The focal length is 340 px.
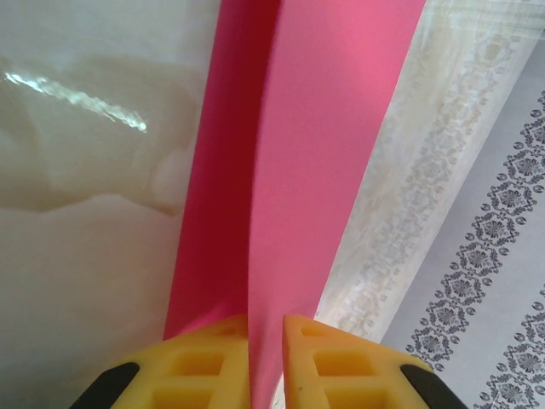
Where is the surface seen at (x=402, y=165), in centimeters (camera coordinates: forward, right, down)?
(20.2, 8.2, -2.5)

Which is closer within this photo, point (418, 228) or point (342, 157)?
point (342, 157)

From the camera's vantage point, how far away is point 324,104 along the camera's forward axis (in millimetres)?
93

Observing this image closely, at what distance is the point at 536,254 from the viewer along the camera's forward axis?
0.552m

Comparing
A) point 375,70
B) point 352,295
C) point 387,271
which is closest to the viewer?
point 375,70

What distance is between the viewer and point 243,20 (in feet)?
0.208

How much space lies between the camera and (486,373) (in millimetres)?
573

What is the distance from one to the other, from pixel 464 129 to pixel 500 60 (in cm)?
7.3

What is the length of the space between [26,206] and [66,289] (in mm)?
19

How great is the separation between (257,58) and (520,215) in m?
0.663

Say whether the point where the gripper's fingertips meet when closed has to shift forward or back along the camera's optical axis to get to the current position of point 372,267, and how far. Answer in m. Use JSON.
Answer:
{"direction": "forward", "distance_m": 0.165}

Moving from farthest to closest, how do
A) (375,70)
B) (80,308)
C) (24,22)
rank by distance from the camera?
(375,70), (80,308), (24,22)

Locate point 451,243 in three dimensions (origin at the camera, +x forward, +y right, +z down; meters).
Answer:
(0.612, 0.340, 0.066)

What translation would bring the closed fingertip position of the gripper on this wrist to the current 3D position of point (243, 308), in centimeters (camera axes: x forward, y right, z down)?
(0.6, -0.8, -0.4)

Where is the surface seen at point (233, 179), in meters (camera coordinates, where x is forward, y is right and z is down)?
(0.079, -0.008, -0.007)

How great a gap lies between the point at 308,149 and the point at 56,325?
0.237 ft

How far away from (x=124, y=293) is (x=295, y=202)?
0.053m

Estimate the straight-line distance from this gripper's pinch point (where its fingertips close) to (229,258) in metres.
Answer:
0.024

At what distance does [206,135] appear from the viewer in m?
0.070

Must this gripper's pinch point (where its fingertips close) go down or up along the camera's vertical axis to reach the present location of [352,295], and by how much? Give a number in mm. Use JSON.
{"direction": "down", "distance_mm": 29}

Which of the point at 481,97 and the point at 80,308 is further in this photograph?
the point at 481,97

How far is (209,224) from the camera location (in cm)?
8.0

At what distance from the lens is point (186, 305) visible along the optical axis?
8.7 centimetres

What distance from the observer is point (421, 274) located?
631 millimetres

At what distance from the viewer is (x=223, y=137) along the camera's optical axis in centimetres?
7.3

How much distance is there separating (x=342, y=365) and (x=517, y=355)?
664 millimetres

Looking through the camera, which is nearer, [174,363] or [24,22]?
[24,22]
